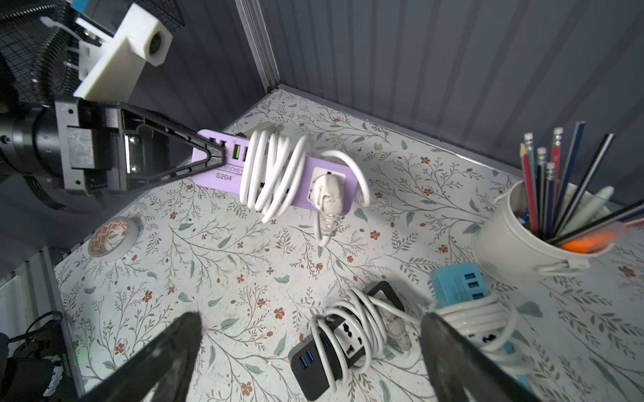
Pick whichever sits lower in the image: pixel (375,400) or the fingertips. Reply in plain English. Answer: Pixel (375,400) is lower in the image.
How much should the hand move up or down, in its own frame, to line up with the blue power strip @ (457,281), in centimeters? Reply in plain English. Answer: The TCP, moving up or down in the gripper frame to center on the blue power strip @ (457,281), needs to go 12.2 centimeters down.
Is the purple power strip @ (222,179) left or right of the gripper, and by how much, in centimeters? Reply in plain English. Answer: To line the gripper up with the purple power strip @ (222,179), it needs to move 8.4 centimeters left.
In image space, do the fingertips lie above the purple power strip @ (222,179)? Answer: No.
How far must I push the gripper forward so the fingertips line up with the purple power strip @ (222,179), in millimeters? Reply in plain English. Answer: Measured along the approach axis, the fingertips are short of the purple power strip @ (222,179) by 130 millimeters.
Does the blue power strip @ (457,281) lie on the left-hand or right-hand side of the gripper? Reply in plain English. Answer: With the gripper as reference, the blue power strip @ (457,281) sits to the right.
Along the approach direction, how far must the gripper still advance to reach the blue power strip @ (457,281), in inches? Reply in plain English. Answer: Measured along the approach axis, the fingertips are short of the blue power strip @ (457,281) by 5.6 inches.
